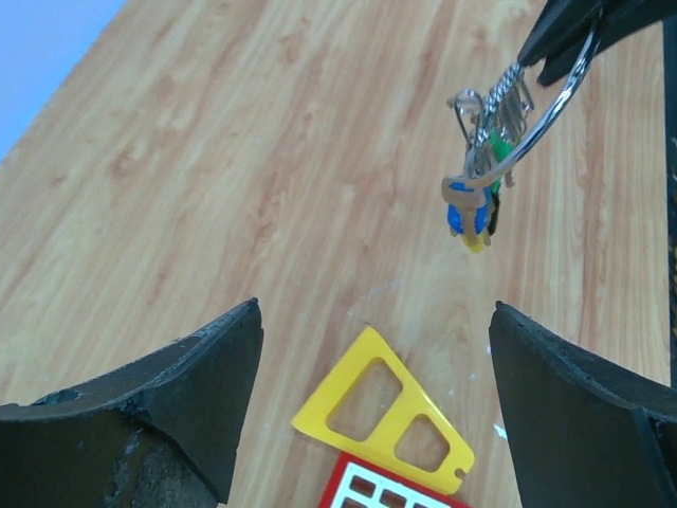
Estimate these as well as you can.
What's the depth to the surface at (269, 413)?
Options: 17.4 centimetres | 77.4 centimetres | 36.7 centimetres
36.7 centimetres
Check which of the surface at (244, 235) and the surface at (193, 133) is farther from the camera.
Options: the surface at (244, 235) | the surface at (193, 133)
the surface at (193, 133)
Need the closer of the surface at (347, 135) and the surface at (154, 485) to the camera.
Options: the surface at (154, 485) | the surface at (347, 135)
the surface at (154, 485)
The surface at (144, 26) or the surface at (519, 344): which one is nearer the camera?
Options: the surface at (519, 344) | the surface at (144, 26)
the surface at (519, 344)
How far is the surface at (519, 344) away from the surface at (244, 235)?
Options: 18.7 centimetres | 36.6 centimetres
36.6 centimetres
